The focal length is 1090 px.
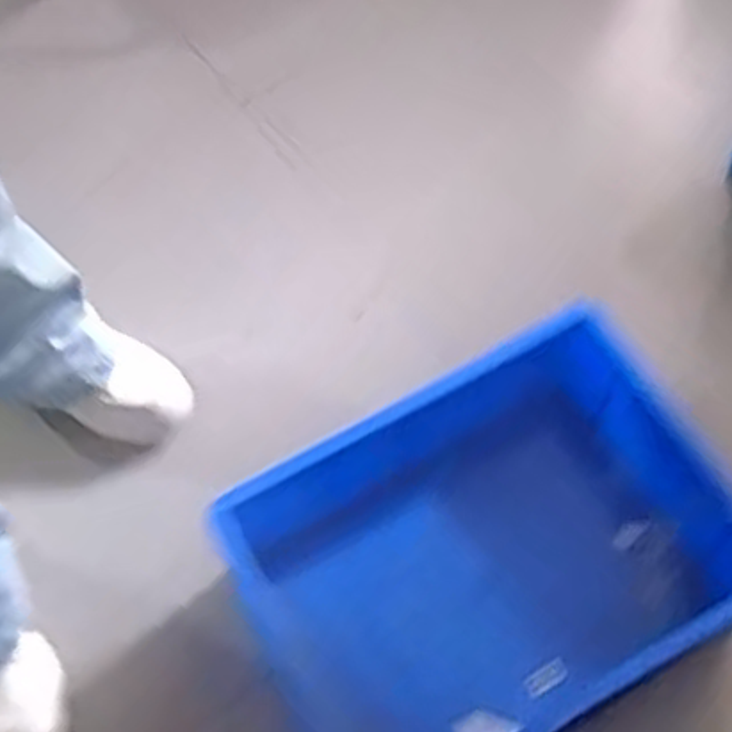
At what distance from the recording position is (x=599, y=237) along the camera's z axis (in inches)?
52.93

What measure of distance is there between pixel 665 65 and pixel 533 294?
0.409 metres

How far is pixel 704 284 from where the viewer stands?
1.312 meters

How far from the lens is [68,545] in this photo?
3.566 feet

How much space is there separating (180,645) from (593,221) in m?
0.708

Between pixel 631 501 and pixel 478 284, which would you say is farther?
pixel 478 284

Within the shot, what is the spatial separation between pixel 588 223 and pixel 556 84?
22.8 centimetres

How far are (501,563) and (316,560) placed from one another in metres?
0.184

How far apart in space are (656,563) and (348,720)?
32.7 centimetres

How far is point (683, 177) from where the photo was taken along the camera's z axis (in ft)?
4.538

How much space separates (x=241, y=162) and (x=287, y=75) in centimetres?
17.8

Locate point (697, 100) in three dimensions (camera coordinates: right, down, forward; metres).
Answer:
(0.438, -0.350, 1.416)

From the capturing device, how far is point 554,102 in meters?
1.440

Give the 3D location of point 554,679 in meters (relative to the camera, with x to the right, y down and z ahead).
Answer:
(0.174, 0.287, 1.040)

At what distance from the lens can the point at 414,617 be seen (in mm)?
1055

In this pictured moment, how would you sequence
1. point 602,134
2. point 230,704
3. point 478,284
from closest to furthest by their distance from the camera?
point 230,704 < point 478,284 < point 602,134

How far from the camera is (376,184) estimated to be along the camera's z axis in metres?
1.350

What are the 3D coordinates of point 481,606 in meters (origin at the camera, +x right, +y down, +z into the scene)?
(0.110, 0.227, 1.070)

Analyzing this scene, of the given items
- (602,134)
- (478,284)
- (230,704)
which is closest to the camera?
(230,704)

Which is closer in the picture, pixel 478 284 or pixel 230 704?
pixel 230 704

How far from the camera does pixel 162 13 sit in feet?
4.611

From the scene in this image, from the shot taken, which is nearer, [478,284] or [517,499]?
[517,499]

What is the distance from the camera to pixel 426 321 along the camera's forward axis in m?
1.266
